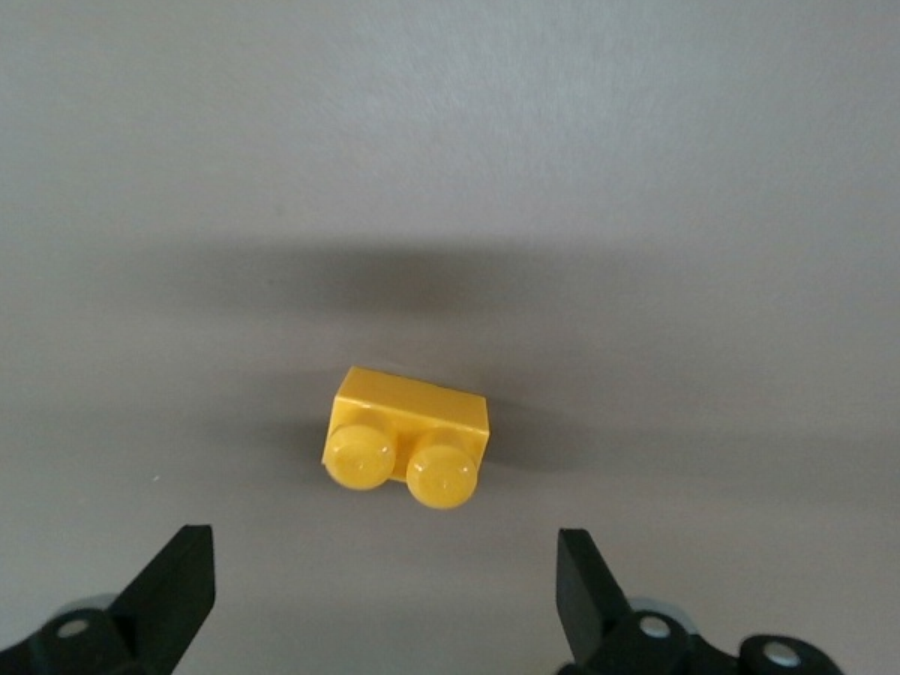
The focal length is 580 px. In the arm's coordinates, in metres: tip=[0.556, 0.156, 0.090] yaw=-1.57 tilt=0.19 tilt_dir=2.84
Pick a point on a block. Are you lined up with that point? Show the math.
Block: at (398, 428)
Where the gripper would land: (406, 442)
Offset right in the picture ≈ -0.004 m
Offset up in the picture ≈ 0.004 m
Picture right, in the arm's axes = (cos(yaw), sin(yaw)) = (cos(-1.57), sin(-1.57)) = (0.001, -1.000)
Picture up, in the arm's axes = (-sin(yaw), cos(yaw)) = (1.000, 0.001)
Move = offset right × picture right + offset up × picture up = -0.004 × (0.001, -1.000) + 0.004 × (1.000, 0.001) = (0.004, 0.004) m
Target = tip + move = (0.556, 0.156) + (0.004, 0.004) = (0.560, 0.160) m
Distance to move = √(0.004² + 0.004²) = 0.006 m
Lined up (within 0.02 m)? 0.006 < 0.02, so yes
